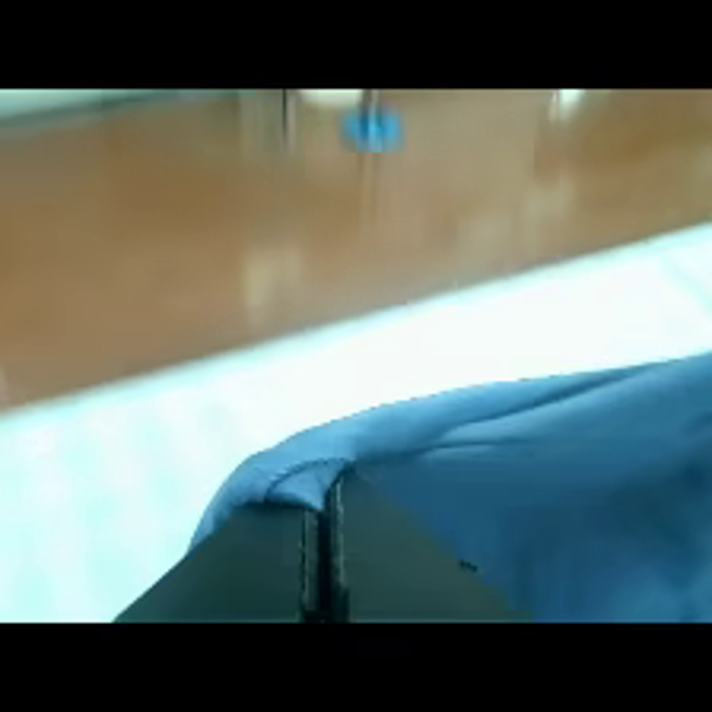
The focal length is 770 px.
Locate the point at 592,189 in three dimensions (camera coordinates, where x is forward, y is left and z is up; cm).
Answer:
(121.3, -41.5, 28.6)

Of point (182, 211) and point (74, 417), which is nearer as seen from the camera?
point (74, 417)

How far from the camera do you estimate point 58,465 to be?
0.823 meters

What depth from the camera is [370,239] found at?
3.633ft

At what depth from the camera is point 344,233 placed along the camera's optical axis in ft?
3.654

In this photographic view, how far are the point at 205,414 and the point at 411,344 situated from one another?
0.275 meters

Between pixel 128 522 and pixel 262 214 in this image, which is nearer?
pixel 128 522

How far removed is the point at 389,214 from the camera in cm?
115.0

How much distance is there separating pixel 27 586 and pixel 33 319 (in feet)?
1.226

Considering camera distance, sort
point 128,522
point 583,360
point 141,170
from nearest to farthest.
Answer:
point 128,522
point 583,360
point 141,170

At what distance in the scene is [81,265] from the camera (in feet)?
3.428

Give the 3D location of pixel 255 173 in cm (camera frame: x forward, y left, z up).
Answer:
(120.9, 12.0, 31.0)

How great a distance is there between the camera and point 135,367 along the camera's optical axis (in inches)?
36.32

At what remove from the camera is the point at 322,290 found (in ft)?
3.376

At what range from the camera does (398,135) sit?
129.5 cm

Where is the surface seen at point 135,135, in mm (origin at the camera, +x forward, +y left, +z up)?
(1273, 328, 390)

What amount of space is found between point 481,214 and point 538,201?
0.330ft

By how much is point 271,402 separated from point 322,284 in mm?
218

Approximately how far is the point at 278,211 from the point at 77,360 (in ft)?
1.276

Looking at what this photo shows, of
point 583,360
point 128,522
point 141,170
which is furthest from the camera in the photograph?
point 141,170

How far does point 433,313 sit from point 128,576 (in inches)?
19.97

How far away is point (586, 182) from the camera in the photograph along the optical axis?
1.223 meters

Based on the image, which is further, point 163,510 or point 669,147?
point 669,147
